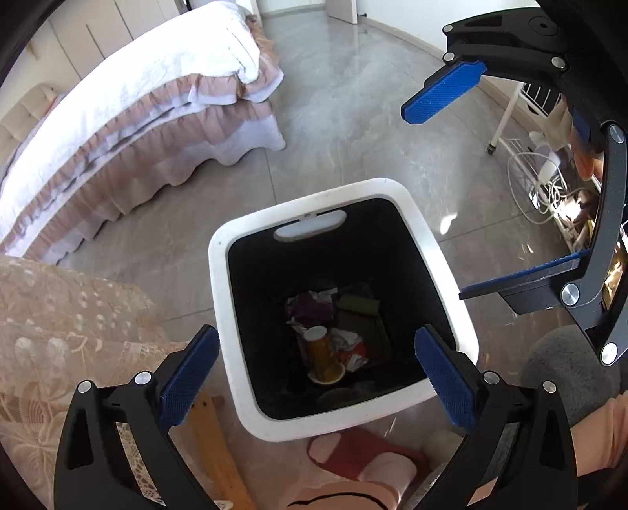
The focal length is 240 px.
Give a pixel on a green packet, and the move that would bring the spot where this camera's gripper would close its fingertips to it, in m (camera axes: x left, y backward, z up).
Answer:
[359, 306], offset (-0.085, -0.318, -0.048)

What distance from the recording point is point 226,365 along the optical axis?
0.575ft

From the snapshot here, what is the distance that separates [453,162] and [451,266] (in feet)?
1.128

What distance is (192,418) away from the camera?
331 mm

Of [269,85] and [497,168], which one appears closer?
[269,85]

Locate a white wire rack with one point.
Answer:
(514, 149)

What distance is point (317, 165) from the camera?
2.052 feet

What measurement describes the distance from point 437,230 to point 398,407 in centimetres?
46.7

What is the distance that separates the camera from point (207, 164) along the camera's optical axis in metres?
0.691

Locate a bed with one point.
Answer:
(130, 102)

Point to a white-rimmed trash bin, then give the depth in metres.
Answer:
[222, 298], 0.199 metres

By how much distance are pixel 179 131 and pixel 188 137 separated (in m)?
0.036

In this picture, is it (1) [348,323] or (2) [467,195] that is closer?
(1) [348,323]

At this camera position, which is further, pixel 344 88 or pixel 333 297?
pixel 344 88

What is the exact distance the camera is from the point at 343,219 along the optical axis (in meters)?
0.253

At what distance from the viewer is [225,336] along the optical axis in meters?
0.186

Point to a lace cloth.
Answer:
[51,326]

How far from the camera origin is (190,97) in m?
0.376

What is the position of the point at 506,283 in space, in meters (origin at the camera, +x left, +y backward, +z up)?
(-0.069, -0.067, -0.007)

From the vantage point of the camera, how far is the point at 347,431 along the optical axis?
366 mm

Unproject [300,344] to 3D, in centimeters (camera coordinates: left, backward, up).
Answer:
(2.7, -43.7, -15.4)

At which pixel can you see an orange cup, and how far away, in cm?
(324,355), 36.9 cm
